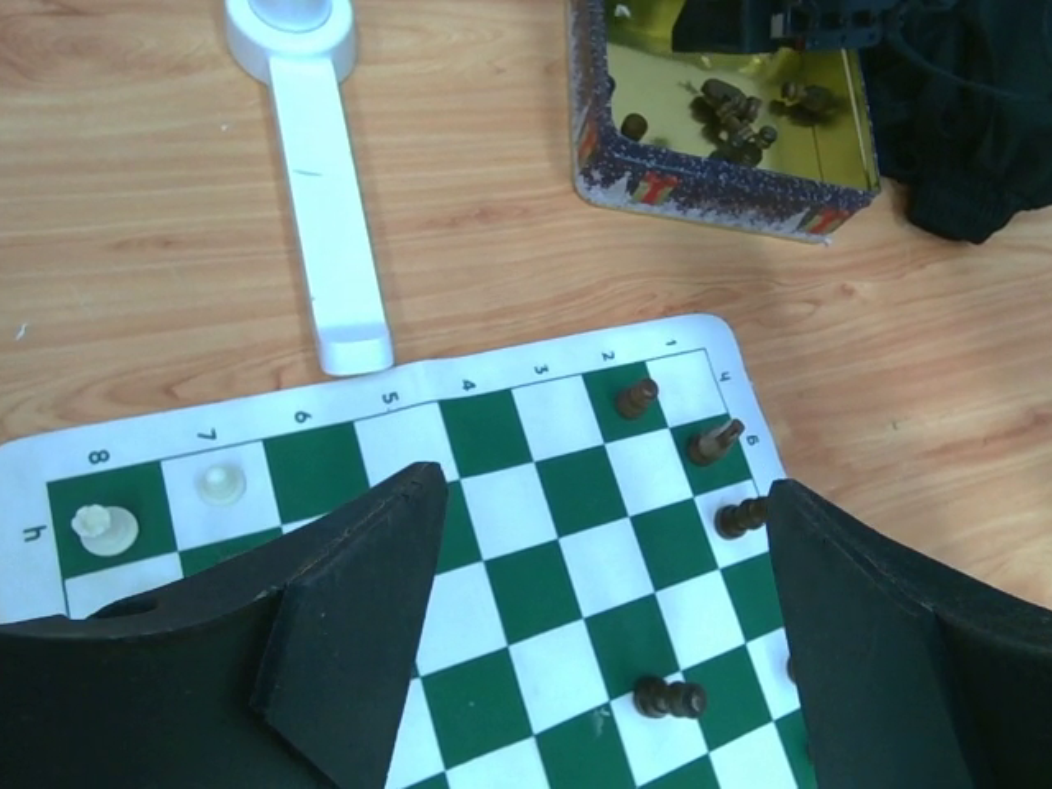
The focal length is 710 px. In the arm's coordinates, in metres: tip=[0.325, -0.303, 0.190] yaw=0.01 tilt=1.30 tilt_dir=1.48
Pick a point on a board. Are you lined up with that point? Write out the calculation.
Board: at (597, 592)
Where the gripper would land, going straight down: (463, 597)
Error right in the picture ≈ 0.060 m
Error up in the picture ≈ 0.006 m
Picture right, in the arm's axes = (cos(yaw), sin(yaw)) = (cos(0.01), sin(0.01)) = (1.000, 0.010)
Picture up, in the arm's axes = (-sin(yaw), cos(yaw)) = (-0.010, 1.000)
Move = error right × picture right + error up × picture up = 0.060 × (1.000, 0.010) + 0.006 × (-0.010, 1.000) = (0.060, 0.007) m
New position = tip + move = (0.325, -0.303) + (0.060, 0.007) = (0.385, -0.296) m
Length of the move = √(0.060² + 0.007²) = 0.060 m
Lined up (within 0.02 m)? 0.060 ≥ 0.02, so no
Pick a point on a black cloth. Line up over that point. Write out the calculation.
Black cloth: at (1013, 83)
Where the gripper would land, going straight down: (463, 597)
Error right in the picture ≈ 0.277 m
Error up in the picture ≈ 0.299 m
Picture right, in the arm's axes = (cos(yaw), sin(yaw)) = (cos(0.01), sin(0.01)) = (1.000, 0.010)
Picture up, in the arm's axes = (-sin(yaw), cos(yaw)) = (-0.010, 1.000)
Move = error right × picture right + error up × picture up = 0.277 × (1.000, 0.010) + 0.299 × (-0.010, 1.000) = (0.274, 0.302) m
New position = tip + move = (0.325, -0.303) + (0.274, 0.302) = (0.599, -0.001) m
Length of the move = √(0.274² + 0.302²) = 0.408 m
Lined up already (within 0.02 m)? 0.408 ≥ 0.02, so no
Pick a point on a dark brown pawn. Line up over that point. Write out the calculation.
Dark brown pawn: at (664, 697)
Where the gripper would land, going straight down: (463, 597)
Error right in the picture ≈ 0.082 m
Error up in the picture ≈ -0.039 m
Picture right, in the arm's axes = (cos(yaw), sin(yaw)) = (cos(0.01), sin(0.01)) = (1.000, 0.010)
Picture up, in the arm's axes = (-sin(yaw), cos(yaw)) = (-0.010, 1.000)
Move = error right × picture right + error up × picture up = 0.082 × (1.000, 0.010) + (-0.039) × (-0.010, 1.000) = (0.082, -0.038) m
New position = tip + move = (0.325, -0.303) + (0.082, -0.038) = (0.407, -0.341) m
Length of the move = √(0.082² + (-0.038)²) = 0.090 m
Lined up already (within 0.02 m)? 0.090 ≥ 0.02, so no
